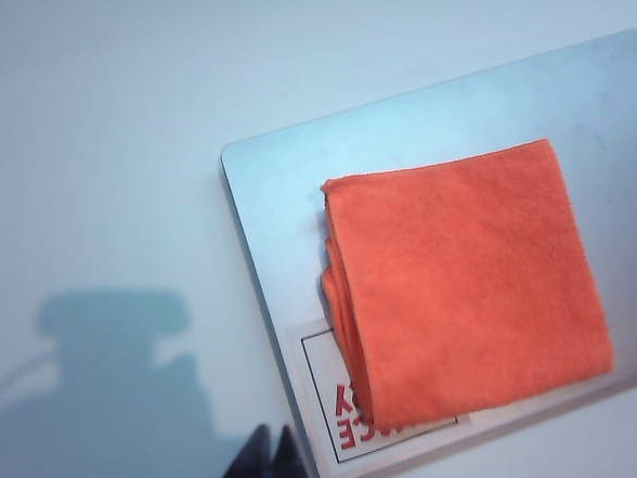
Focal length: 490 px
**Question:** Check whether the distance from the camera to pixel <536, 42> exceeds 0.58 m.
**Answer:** no

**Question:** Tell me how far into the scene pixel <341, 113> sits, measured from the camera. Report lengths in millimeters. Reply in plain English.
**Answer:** In camera coordinates, pixel <341, 113> has a depth of 338 mm.

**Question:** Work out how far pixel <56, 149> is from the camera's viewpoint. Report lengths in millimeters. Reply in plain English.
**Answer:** The distance between the lens and pixel <56, 149> is 350 mm.

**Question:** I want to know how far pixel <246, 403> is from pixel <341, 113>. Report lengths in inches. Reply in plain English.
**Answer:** The distance separating pixel <246, 403> and pixel <341, 113> is roughly 8.0 in.

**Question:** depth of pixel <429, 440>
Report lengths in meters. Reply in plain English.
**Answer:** Pixel <429, 440> lies at roughly 0.292 m from the camera.

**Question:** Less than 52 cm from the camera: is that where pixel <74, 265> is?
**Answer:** yes

